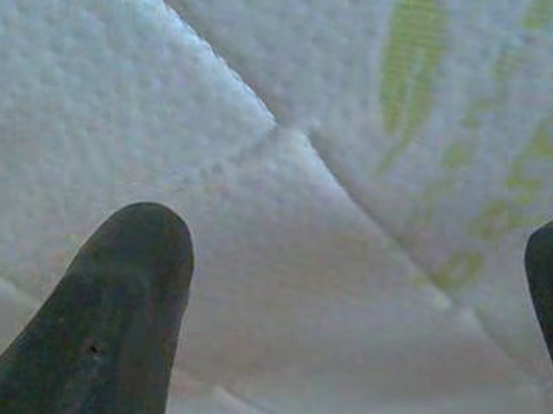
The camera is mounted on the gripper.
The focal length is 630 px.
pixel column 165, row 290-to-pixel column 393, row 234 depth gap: 9.1 cm
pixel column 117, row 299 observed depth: 7.3 cm
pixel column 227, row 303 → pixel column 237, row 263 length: 2.3 cm
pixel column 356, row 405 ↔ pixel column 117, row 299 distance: 21.8 cm
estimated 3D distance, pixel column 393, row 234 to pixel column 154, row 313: 10.8 cm
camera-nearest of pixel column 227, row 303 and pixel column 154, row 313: Pixel column 154, row 313
